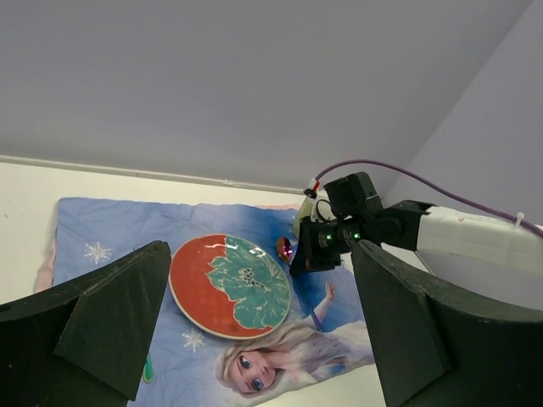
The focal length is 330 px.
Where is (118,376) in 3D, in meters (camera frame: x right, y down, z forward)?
(-0.048, 0.052, 0.101)

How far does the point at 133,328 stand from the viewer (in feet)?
0.36

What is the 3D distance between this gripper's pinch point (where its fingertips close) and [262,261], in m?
0.49

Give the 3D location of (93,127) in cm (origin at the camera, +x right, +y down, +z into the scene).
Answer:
(-34.9, -15.7, 63.9)

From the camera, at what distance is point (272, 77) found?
69.1 cm

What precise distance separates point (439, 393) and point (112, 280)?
92 millimetres

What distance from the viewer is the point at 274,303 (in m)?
0.57

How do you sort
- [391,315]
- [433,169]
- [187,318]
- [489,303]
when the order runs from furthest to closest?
[433,169], [187,318], [391,315], [489,303]

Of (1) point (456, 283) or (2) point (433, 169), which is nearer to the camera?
(1) point (456, 283)

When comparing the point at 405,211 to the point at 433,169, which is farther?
the point at 433,169

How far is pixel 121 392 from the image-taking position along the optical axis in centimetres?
10.3

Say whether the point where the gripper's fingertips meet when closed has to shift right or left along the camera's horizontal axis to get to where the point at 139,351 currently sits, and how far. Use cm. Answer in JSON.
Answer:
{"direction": "left", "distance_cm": 4.2}

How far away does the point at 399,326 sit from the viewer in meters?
0.10

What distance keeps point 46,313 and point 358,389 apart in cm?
55.6

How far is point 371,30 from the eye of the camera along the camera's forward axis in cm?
69.0

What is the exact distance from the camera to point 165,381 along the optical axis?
0.42 m

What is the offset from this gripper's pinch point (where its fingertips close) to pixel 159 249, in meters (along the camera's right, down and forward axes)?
(-0.041, 0.001, -0.013)

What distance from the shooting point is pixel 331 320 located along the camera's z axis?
0.61 m

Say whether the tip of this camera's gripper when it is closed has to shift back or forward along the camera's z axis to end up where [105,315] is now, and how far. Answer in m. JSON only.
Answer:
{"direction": "back", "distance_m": 0.056}

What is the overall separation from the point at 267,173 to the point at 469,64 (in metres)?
0.58

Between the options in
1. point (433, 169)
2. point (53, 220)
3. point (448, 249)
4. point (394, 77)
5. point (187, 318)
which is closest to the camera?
point (448, 249)

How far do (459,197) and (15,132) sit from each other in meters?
1.01

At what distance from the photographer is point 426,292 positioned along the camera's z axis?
84 mm

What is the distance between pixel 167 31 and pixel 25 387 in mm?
621

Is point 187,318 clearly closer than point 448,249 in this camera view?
No

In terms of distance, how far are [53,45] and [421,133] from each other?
0.89 m

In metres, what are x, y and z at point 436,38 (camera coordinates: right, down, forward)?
(0.373, -0.390, 0.754)
